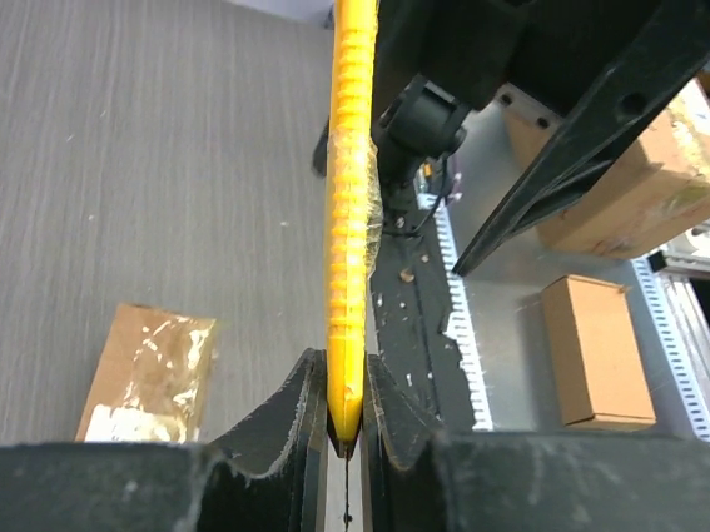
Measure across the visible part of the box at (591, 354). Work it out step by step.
Physical span ≈ 10.7 cm
Opposite edges: (553, 363), (637, 345)
Span in the image = √((637 − 553)² + (363 − 345)²) = 86 px
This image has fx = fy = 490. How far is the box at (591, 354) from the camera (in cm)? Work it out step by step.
Distance = focal length × physical span ÷ span in the image = 490 × 10.7 ÷ 86 = 61.0 cm
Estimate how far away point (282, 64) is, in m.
0.662
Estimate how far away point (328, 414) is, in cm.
11.4
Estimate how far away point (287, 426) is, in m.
0.088
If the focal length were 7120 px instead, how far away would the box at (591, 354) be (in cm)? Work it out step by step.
Distance = focal length × physical span ÷ span in the image = 7120 × 10.7 ÷ 86 = 885.9 cm
